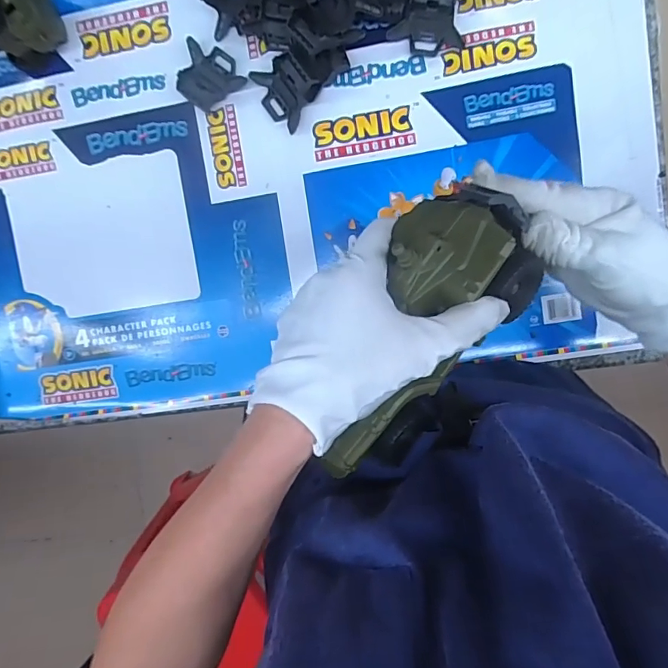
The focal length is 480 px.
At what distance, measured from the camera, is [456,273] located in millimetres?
273

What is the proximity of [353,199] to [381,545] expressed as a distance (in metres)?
0.34

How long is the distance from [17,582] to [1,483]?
372 mm

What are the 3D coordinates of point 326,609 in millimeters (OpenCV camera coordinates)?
(-3, 118, 206)

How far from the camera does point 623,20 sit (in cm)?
42.6

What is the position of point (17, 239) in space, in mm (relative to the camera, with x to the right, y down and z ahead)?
(-339, -101, 514)

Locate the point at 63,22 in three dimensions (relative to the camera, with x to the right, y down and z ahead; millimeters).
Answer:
(-270, -311, 479)

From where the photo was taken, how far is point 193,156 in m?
0.48

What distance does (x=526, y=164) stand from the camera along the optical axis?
0.45 metres

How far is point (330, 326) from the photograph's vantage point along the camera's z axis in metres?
0.26

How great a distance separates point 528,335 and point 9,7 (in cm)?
55.4

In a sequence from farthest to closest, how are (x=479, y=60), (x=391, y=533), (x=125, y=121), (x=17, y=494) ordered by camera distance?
(x=17, y=494) → (x=125, y=121) → (x=479, y=60) → (x=391, y=533)

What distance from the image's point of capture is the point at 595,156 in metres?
0.44

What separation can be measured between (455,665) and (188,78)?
0.50 meters

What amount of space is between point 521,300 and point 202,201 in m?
0.33

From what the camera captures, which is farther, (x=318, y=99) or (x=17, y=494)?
(x=17, y=494)

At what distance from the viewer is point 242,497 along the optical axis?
0.25 meters

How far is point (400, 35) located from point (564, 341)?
1.078 ft

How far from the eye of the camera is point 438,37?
0.44m

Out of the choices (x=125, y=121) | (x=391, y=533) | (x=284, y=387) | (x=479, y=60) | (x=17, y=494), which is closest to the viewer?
(x=391, y=533)

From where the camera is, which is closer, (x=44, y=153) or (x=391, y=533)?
(x=391, y=533)

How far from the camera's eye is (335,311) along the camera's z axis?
0.847ft

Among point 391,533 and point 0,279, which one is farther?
point 0,279
